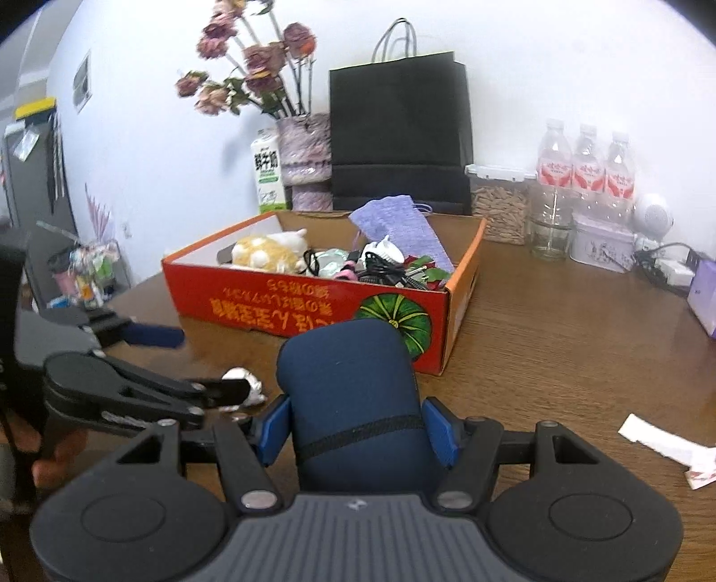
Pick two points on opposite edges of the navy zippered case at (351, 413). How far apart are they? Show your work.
Real span ≈ 4.9 cm
Endpoints: (292, 426), (419, 399)
Span in pixels = √((419 - 292)² + (426 - 399)²) = 130 px
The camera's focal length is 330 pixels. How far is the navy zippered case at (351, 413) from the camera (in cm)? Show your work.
Depth = focal length × real span / span in pixels = 330 × 4.9 / 130 = 12.4 cm
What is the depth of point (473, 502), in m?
0.054
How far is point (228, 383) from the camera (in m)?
0.187
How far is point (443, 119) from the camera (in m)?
0.449
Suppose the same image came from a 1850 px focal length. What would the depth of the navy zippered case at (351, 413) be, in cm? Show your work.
Depth = focal length × real span / span in pixels = 1850 × 4.9 / 130 = 69.7 cm
